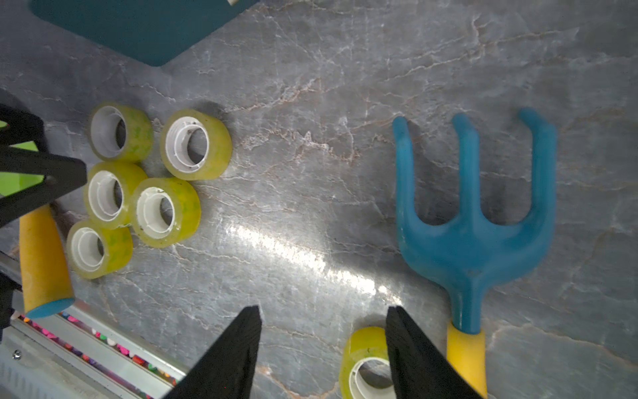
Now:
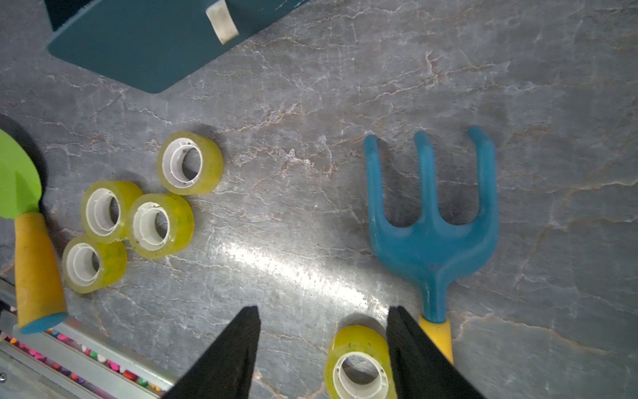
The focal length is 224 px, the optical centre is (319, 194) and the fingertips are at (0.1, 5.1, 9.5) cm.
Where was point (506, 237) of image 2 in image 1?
[555, 240]
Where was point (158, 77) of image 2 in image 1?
[160, 47]
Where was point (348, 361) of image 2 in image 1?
[365, 365]
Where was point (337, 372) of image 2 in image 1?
[353, 376]
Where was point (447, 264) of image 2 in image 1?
[487, 269]
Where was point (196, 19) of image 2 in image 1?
out of view
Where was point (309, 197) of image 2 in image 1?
[327, 186]
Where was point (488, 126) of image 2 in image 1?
[544, 109]
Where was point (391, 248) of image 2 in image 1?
[420, 247]
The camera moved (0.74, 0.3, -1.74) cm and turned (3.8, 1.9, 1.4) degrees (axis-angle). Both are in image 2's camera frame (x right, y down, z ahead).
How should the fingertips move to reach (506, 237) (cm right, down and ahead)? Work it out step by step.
Same point in image 1: (555, 240)
Lens distortion: small
With the camera's turn undone = (555, 240) rotated by (-3.8, -1.9, -1.4) degrees = (544, 248)
Disparity in x = 544 − 506 = 38 px
Pixels from centre = 544 − 319 = 225 px
Depth = (focal length × move right − pixels from centre × move ahead) ÷ disparity = (224 × 0.74 − 225 × (-1.74)) ÷ 38 = (165.76 − (-391.5)) ÷ 38 = 557.26 ÷ 38 = 14.7 cm
Right of the camera = (x − centre x) × depth ÷ focal length = (506 − 319) × 14.7 ÷ 224 = 12.3 cm
Down from the camera = (y − centre y) × depth ÷ focal length = (237 − 194) × 14.7 ÷ 224 = 2.8 cm
From the fingertips = (right, down, depth) − fingertips = (12.3, 2.8, 14.7) − (0.1, 5.1, 9.5) = (12.2, -2.3, 5.2) cm
Between the fingers? no
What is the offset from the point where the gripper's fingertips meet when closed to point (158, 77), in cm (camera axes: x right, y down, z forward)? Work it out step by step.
Same point in image 1: (160, 47)
Lens distortion: small
With the camera's turn undone = (160, 47) rotated by (-3.8, -1.9, -1.4) degrees = (152, 68)
Disparity in y = 68 − 77 = -9 px, too small to triangulate
Depth by eye ≈ 17.5 cm
Right of the camera ≈ -12.7 cm
Down from the camera ≈ -8.5 cm
From the fingertips = (right, down, depth) − fingertips = (-12.7, -8.5, 17.5) − (0.1, 5.1, 9.5) = (-12.8, -13.6, 8.0) cm
Between the fingers? no
